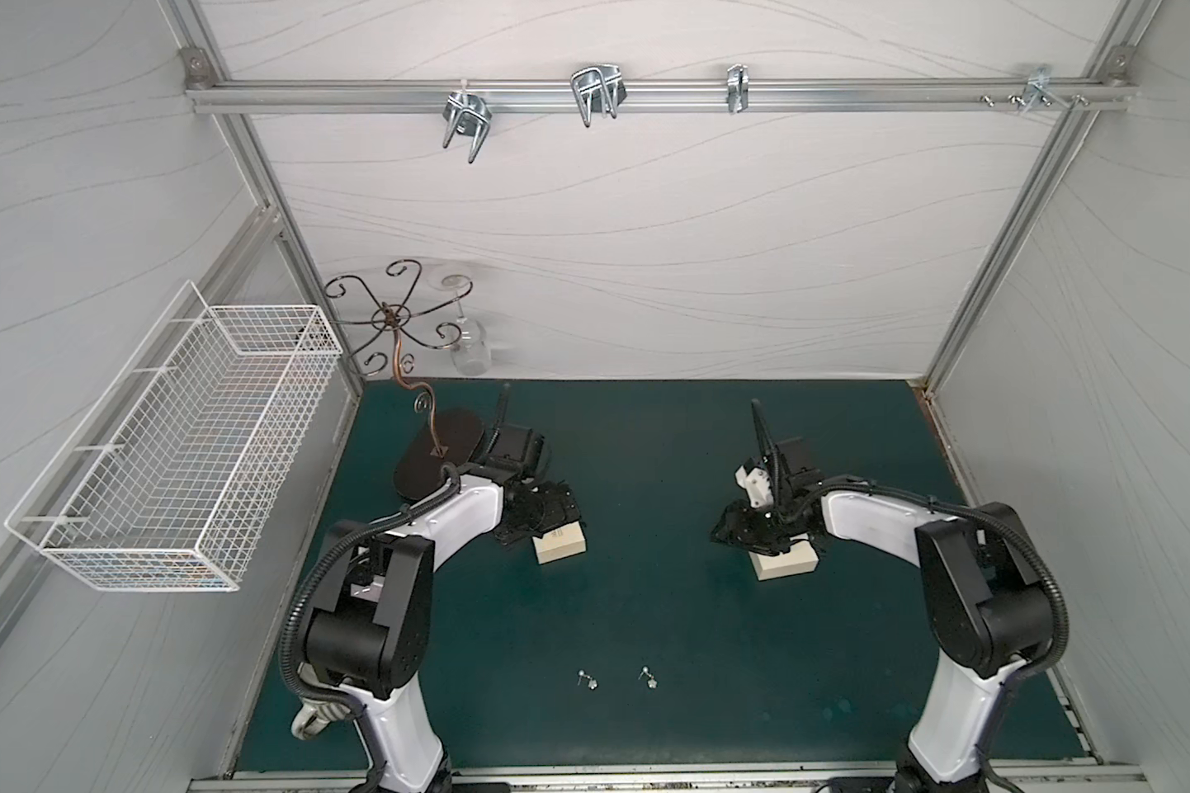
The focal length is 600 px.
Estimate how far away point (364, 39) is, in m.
0.794
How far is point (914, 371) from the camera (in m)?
1.311
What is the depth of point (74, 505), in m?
0.582
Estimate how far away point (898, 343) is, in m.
1.220
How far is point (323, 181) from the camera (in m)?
0.931
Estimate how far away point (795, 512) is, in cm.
75.8
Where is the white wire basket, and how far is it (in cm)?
(177, 478), 69.5 cm
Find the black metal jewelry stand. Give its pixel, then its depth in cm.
(393, 316), 88.4 cm
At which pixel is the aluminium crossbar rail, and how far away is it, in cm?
(203, 95), 78.3 cm
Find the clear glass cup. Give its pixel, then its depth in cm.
(472, 354), 101.5 cm
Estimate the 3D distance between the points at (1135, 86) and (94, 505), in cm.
132.8
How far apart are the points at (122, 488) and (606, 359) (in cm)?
79.5
